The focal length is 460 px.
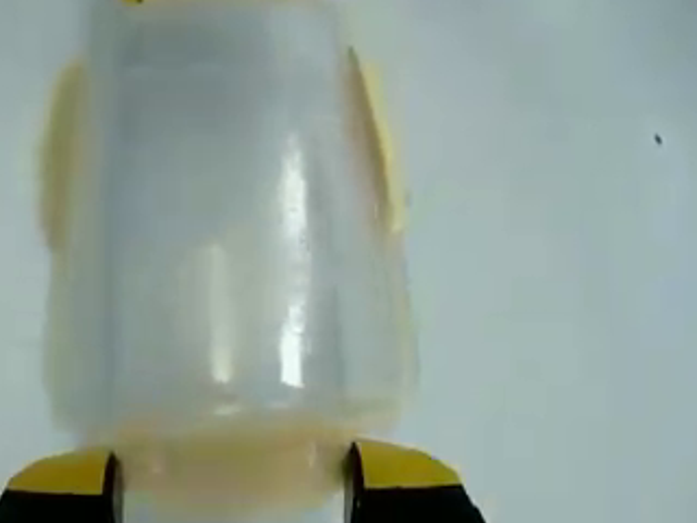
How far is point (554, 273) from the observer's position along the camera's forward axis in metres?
0.275

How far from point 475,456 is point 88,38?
33.7 centimetres

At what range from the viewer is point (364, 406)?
0.709ft

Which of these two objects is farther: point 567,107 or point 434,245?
point 567,107

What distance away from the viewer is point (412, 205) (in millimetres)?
257

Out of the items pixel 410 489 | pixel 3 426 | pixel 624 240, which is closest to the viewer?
pixel 410 489

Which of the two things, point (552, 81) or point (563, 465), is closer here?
point (563, 465)

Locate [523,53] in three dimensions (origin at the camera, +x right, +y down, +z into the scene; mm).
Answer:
(155, -164, 338)

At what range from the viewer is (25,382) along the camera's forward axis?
17.1 cm

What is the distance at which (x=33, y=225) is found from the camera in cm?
19.2

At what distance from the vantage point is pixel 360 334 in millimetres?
224

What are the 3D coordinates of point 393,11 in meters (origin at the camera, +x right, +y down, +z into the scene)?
(0.042, -0.182, 0.308)

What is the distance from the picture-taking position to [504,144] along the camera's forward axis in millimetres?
294

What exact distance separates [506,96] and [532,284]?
0.452 feet

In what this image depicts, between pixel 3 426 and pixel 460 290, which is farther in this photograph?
pixel 460 290

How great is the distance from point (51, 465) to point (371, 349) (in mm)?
164

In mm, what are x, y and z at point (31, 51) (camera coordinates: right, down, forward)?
(-194, -135, 218)

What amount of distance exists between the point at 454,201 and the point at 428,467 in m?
0.193

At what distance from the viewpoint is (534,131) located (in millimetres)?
309

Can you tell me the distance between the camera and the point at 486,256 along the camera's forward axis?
262mm

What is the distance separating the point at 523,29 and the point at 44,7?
38.7 centimetres

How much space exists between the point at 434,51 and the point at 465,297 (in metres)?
0.176

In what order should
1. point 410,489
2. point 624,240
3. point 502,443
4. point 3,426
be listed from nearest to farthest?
1. point 410,489
2. point 3,426
3. point 502,443
4. point 624,240
